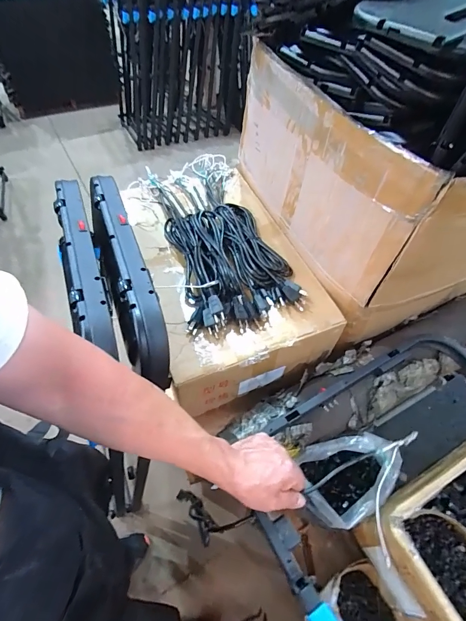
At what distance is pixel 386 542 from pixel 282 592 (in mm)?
752

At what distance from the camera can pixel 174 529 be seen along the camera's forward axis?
1185 millimetres

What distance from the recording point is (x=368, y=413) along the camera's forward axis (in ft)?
2.048

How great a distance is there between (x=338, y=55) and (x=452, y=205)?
0.292m

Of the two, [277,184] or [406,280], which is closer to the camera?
[406,280]

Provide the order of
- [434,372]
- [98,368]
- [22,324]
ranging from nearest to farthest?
1. [22,324]
2. [98,368]
3. [434,372]

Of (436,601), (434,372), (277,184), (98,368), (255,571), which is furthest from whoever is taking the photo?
(255,571)

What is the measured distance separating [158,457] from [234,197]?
2.182ft

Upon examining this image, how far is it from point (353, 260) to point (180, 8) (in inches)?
92.88

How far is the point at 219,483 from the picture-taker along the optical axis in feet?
1.445

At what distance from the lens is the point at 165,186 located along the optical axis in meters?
0.829

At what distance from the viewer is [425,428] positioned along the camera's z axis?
77.7 cm

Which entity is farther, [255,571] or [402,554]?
[255,571]

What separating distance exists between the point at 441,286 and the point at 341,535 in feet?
1.722

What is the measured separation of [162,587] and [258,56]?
1.494m

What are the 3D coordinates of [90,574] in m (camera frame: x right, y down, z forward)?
(-0.201, 0.372, 0.473)

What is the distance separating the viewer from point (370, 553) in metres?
0.585

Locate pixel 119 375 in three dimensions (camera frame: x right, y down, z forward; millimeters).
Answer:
(-130, 75, 385)

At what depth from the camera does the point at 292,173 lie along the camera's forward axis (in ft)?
2.217

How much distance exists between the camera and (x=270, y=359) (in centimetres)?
60.8

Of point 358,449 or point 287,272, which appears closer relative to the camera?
point 358,449

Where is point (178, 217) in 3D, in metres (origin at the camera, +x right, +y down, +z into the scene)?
(-0.125, -0.214, 0.769)

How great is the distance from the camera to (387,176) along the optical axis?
47.3 centimetres
